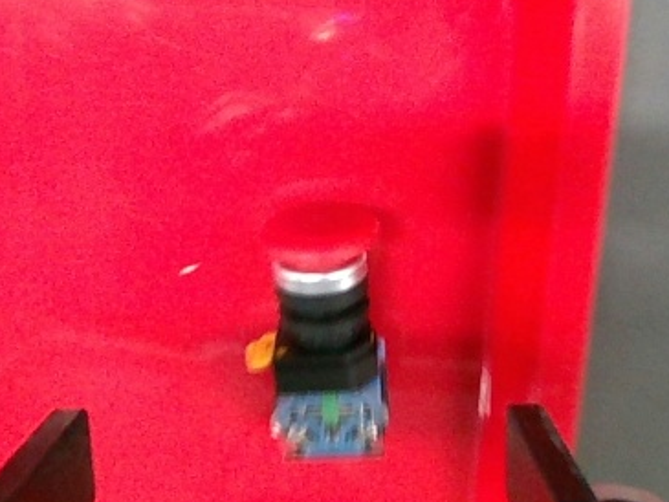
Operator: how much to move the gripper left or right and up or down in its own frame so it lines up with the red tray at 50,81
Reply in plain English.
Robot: Aligning the claw with the red tray at 50,81 in the gripper's own frame takes 8.4 centimetres to the left and 9.0 centimetres up.
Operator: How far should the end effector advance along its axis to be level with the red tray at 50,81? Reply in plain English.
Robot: Counting only the direction the gripper points, the red tray at 50,81 is ahead of the jaw tips by 6.9 centimetres.
